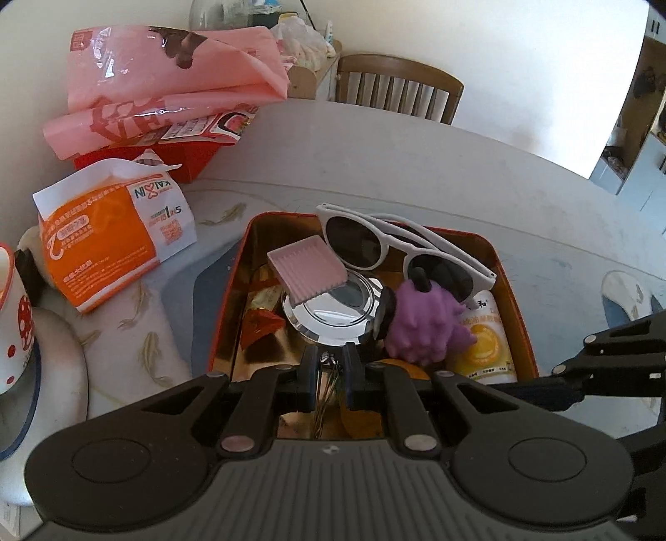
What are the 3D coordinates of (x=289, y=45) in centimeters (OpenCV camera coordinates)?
(-8.3, -48.6, 51.8)

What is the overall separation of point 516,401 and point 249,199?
1.021 ft

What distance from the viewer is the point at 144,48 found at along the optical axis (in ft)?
0.63

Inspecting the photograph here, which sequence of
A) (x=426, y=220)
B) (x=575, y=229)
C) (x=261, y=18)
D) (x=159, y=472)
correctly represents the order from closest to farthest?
(x=159, y=472) → (x=426, y=220) → (x=575, y=229) → (x=261, y=18)

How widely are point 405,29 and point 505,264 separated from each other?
102.7 cm

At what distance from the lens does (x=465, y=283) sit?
17.7 centimetres

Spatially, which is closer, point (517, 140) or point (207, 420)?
point (207, 420)

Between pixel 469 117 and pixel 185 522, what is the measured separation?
1.37 meters

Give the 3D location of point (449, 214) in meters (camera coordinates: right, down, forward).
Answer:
(0.141, -0.074, 0.342)

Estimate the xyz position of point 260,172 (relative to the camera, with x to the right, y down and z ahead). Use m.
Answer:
(-0.084, -0.129, 0.360)

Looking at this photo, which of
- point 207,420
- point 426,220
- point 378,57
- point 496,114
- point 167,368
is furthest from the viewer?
point 496,114

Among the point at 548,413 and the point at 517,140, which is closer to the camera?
the point at 548,413

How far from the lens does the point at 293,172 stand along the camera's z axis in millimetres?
363

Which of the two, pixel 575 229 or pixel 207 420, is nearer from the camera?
pixel 207 420

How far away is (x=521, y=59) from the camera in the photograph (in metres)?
0.81

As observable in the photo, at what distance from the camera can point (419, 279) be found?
16.7 cm

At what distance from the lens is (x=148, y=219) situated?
0.701 feet

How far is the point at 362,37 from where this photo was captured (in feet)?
2.88

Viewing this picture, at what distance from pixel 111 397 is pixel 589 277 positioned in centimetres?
52.4

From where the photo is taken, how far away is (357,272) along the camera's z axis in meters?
0.22

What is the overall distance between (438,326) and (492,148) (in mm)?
500

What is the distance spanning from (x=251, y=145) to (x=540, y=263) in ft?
1.33

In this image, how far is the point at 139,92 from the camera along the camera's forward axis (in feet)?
0.71
